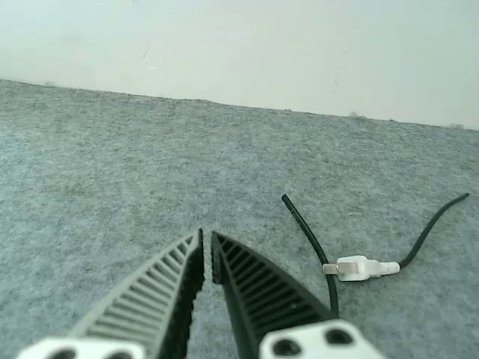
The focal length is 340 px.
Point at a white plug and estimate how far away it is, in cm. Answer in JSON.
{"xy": [355, 268], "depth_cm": 20.9}
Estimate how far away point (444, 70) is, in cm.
37.6
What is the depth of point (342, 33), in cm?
37.0
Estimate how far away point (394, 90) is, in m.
0.393
